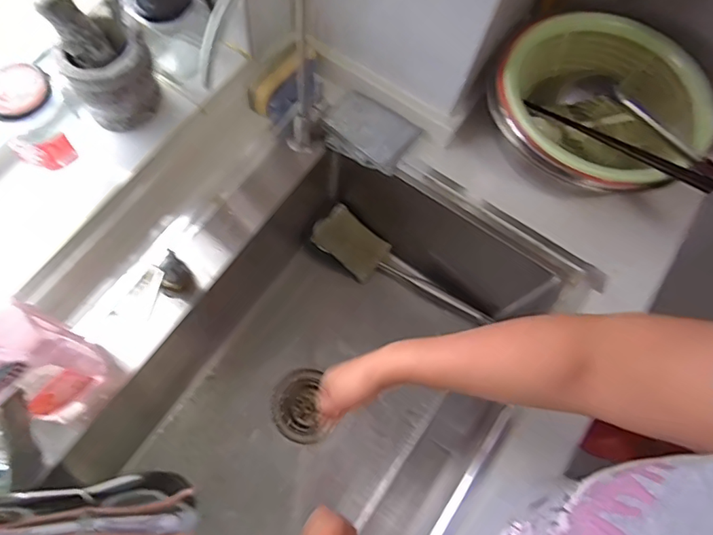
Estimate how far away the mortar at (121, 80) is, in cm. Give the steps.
Endpoints: (92, 17), (158, 107)
True size ~ 13.4 cm
Apparent size = sqrt((158 - 92)**2 + (107 - 17)**2) = 112 px
Focal length ~ 510 px
Depth = focal length * true size / apparent size = 510 * 13.4 / 112 = 61.0 cm
